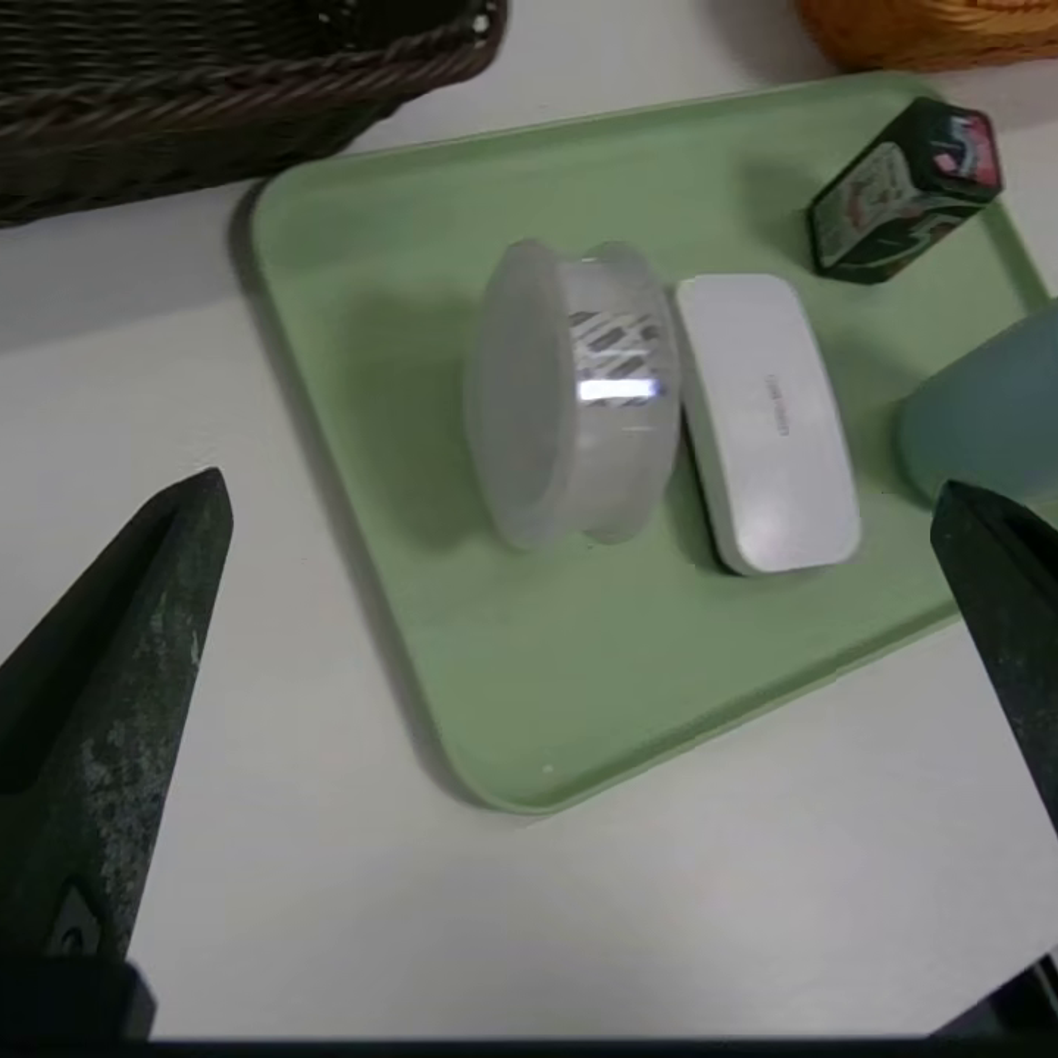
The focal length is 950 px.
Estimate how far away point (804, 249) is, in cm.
45.6
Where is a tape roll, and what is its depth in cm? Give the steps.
Location: (575, 401)
Edges: (573, 260), (573, 531)
Apparent size = 531 − 260 = 271 px
True size ≈ 8.6 cm
Depth = focal length × true size ÷ apparent size = 950 × 8.6 ÷ 271 = 30.1 cm
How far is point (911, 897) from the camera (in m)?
0.382
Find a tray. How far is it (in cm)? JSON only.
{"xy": [595, 651], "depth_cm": 36.8}
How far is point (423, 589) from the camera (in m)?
0.355
